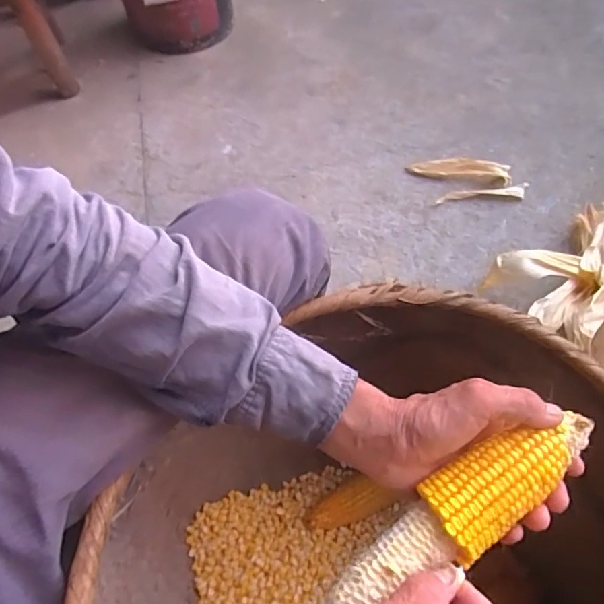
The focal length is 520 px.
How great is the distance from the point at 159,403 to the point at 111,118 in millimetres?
1070

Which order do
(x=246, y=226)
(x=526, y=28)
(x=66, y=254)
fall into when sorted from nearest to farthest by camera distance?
(x=66, y=254)
(x=246, y=226)
(x=526, y=28)

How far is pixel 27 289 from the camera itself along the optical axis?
1.005 ft

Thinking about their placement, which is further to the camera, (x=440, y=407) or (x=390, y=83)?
(x=390, y=83)

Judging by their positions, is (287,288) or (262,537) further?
(262,537)

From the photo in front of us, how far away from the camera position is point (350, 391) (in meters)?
0.338

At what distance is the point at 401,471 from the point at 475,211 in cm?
80.6

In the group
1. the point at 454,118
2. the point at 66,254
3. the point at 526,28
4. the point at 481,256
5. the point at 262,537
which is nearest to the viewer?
the point at 66,254

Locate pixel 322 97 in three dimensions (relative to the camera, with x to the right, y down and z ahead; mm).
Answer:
(49, -480, 1222)

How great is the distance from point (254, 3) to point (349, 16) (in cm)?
26.2

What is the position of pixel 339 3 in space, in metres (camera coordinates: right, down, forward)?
(0.109, -0.848, 1.474)

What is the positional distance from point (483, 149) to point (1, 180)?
3.412 ft

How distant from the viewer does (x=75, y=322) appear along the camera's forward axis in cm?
32.4

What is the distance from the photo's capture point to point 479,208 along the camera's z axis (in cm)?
103.5

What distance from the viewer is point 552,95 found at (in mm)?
1201

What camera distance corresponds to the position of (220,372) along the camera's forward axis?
336mm

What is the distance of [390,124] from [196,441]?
0.837 metres

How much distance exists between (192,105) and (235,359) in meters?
1.051

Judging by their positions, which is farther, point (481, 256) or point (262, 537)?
point (481, 256)

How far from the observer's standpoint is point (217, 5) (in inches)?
51.01

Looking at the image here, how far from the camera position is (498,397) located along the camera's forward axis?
32.4cm

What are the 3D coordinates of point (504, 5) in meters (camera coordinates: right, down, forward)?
(0.573, -0.839, 1.440)

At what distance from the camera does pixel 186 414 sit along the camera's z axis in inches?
13.80
